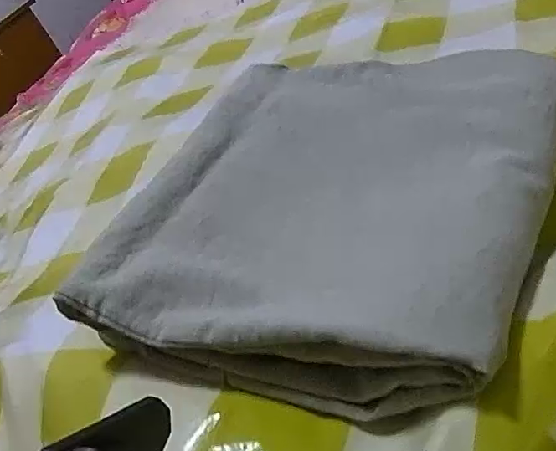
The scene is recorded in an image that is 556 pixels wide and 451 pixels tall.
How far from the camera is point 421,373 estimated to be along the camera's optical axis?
0.603 ft

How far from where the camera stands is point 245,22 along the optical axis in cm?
69.6

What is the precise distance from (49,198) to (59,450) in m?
0.44

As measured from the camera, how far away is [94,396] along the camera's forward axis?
0.27m

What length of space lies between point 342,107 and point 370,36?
7.27 inches

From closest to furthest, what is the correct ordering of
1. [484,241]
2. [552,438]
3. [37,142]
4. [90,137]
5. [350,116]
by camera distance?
[552,438] → [484,241] → [350,116] → [90,137] → [37,142]

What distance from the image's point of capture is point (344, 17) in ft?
1.82

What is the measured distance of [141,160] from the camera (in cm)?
48.9

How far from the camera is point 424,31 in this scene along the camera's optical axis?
443 millimetres

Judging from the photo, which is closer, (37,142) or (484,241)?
(484,241)

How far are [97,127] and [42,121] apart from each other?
0.21 meters

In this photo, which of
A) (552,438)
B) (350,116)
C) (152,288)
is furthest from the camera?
(350,116)

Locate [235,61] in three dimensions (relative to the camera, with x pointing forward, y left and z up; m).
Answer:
(0.593, 0.043, 0.159)

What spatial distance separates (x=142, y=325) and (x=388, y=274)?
102mm

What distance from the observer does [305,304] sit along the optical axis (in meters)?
0.22

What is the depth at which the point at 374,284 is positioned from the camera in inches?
8.34

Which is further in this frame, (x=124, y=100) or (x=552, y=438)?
(x=124, y=100)

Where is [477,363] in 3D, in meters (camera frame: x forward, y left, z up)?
(0.168, -0.056, -0.038)

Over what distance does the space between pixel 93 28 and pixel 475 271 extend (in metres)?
1.32

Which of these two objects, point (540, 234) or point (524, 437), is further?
point (540, 234)

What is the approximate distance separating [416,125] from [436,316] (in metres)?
0.13

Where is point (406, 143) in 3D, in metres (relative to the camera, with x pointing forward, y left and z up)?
(0.284, -0.058, 0.039)

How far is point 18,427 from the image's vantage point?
0.30m
